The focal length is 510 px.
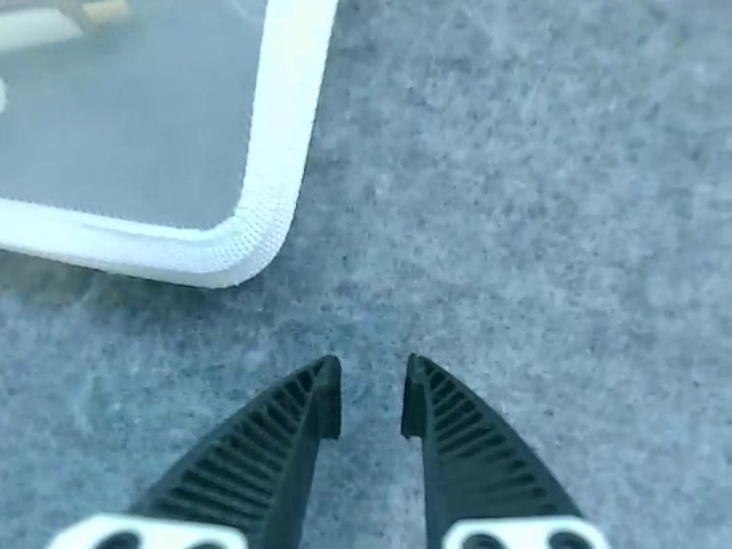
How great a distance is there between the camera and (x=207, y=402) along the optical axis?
140 mm

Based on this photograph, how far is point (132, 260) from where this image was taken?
0.121m

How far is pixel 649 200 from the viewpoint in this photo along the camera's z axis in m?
0.137

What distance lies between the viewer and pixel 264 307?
5.63 inches

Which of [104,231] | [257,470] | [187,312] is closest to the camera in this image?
[257,470]

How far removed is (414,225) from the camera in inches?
5.60

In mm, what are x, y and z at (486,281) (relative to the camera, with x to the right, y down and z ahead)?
(29, 2, 138)

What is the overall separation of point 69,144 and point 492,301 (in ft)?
0.437

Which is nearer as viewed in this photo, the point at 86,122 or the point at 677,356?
the point at 677,356

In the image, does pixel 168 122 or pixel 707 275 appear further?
pixel 168 122

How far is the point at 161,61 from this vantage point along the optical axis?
0.514 ft

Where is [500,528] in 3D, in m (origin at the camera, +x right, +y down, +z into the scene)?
(0.017, 0.036, 0.073)

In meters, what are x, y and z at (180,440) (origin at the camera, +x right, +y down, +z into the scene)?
(-0.054, 0.045, 0.140)

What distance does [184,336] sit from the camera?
0.144m

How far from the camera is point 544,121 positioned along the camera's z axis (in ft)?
0.468

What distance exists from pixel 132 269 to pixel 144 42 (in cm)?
7.9

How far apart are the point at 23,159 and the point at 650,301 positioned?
0.184 metres

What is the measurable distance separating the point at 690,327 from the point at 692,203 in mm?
33

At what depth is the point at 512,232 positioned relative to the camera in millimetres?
139

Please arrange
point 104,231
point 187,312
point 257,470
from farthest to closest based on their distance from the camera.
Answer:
point 187,312, point 104,231, point 257,470

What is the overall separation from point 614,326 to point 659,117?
0.191 ft

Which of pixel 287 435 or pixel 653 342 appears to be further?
pixel 653 342

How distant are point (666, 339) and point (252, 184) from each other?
10.9 centimetres
